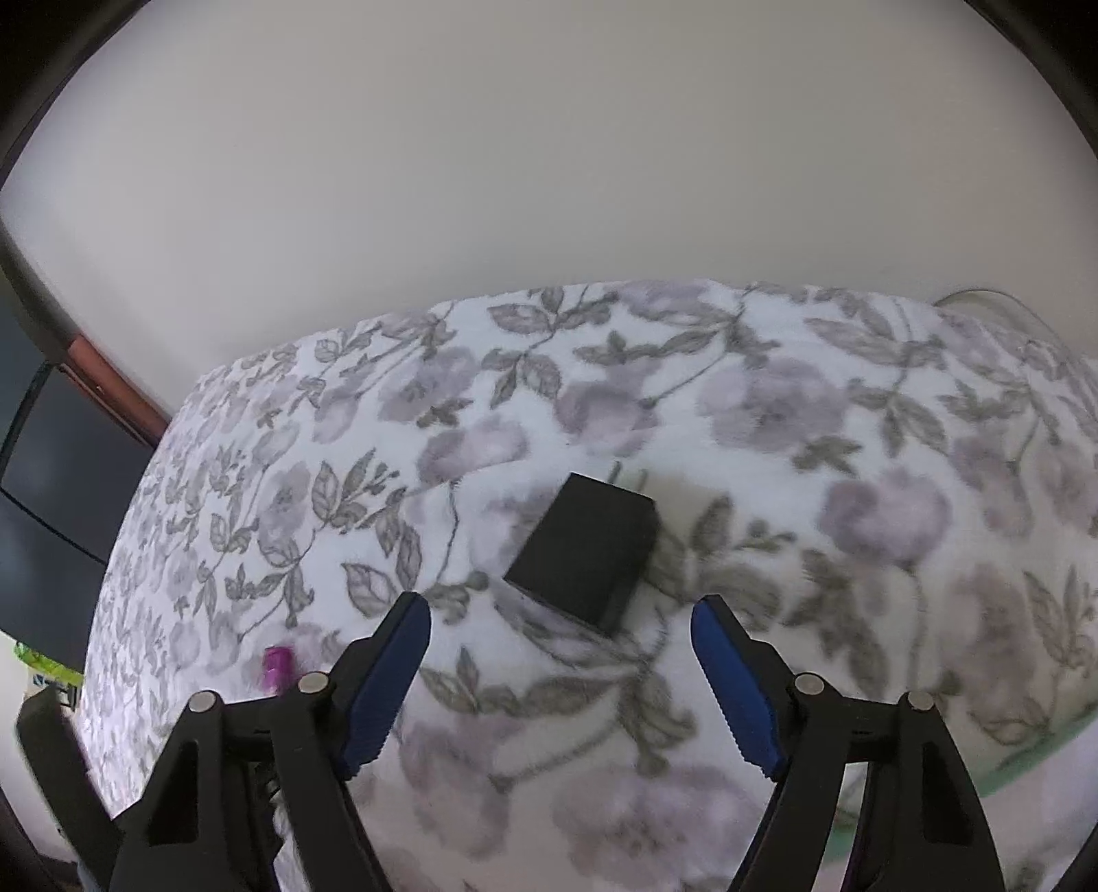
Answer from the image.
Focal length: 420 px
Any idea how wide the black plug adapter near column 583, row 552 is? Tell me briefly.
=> The black plug adapter near column 583, row 552 measures 5 centimeters across.
